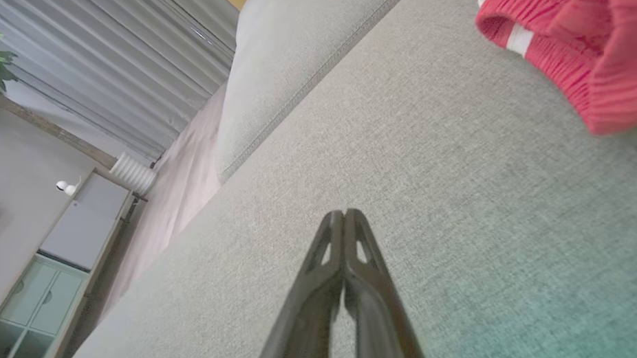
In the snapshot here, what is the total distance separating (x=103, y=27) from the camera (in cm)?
323.4

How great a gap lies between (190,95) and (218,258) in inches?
146.05

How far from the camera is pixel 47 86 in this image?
3454 millimetres

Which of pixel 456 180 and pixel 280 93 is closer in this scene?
pixel 456 180

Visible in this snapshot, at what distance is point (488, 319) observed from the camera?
11.2 centimetres

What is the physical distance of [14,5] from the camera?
120.39 inches

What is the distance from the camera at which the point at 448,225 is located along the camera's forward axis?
14.2 centimetres

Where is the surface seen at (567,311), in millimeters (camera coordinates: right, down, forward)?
(77, 41, 97)

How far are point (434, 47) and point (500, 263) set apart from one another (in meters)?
0.16

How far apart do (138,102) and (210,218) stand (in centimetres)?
380.5

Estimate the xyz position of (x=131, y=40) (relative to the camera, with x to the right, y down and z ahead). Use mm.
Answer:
(-1757, -1298, 3326)

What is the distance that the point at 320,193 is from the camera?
22.5 cm

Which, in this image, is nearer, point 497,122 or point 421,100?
point 497,122

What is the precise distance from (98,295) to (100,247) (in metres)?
0.35

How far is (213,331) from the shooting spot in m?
0.23

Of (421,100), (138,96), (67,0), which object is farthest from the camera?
(138,96)

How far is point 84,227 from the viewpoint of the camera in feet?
7.88

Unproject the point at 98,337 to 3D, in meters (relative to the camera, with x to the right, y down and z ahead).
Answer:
(-0.299, 0.216, 0.462)

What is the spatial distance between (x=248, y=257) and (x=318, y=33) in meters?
0.44

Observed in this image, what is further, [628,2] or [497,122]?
[497,122]

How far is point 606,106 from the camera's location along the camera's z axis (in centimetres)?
9.4

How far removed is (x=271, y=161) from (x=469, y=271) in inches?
8.97

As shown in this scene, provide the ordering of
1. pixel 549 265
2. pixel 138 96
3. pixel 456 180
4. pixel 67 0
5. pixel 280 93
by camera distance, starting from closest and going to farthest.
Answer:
pixel 549 265, pixel 456 180, pixel 280 93, pixel 67 0, pixel 138 96
